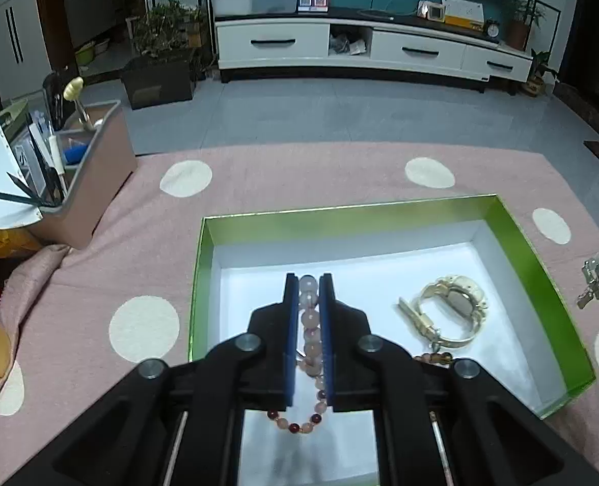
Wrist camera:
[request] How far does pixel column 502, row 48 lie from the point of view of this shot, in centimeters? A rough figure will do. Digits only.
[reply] 140
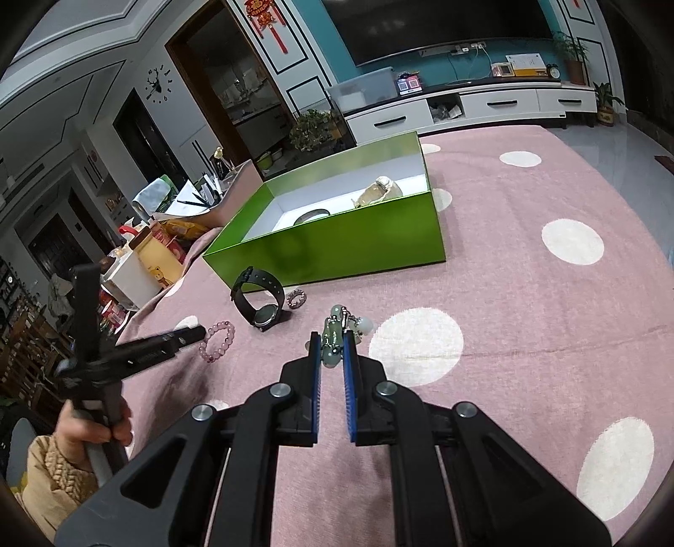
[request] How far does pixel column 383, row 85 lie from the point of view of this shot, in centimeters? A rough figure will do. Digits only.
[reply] 142
